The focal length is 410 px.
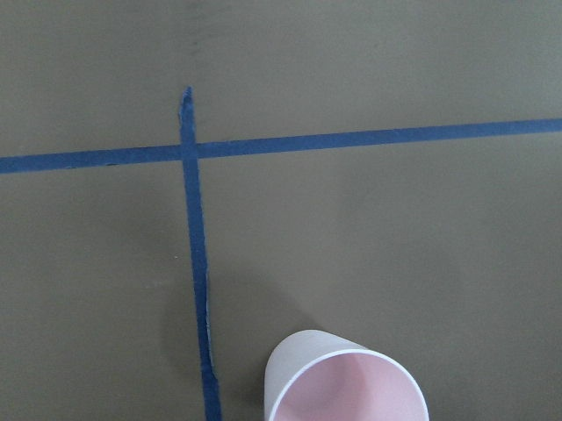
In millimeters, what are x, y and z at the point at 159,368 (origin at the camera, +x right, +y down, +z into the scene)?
(-74, 95, 248)

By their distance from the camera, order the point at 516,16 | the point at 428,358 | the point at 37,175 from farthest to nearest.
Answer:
the point at 516,16
the point at 428,358
the point at 37,175

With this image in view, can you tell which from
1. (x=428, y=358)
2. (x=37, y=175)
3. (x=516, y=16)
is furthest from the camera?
(x=516, y=16)

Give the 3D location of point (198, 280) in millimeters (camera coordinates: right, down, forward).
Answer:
(-51, 42, 255)

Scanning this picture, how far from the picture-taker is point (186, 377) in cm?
25.0

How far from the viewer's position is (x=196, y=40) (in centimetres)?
26.2

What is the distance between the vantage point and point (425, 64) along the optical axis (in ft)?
0.95

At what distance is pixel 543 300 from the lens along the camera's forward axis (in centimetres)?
29.4

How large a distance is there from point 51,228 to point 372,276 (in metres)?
0.20

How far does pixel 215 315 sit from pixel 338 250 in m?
0.09

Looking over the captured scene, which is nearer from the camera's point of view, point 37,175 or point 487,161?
point 37,175

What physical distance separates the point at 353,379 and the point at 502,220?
15.4cm

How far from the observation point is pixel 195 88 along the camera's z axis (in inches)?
10.25

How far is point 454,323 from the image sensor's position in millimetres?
281

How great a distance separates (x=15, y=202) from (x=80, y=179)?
0.126 feet

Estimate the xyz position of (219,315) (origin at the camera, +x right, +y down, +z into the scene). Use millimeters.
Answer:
(-39, 64, 255)

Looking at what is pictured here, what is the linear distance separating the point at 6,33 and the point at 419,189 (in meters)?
0.28

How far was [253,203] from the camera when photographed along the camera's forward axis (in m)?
0.26

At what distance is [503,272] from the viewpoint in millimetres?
290

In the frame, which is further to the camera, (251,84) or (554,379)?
(554,379)

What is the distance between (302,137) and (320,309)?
0.11 m

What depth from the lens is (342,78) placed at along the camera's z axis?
0.28m

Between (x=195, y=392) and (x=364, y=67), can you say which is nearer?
(x=195, y=392)
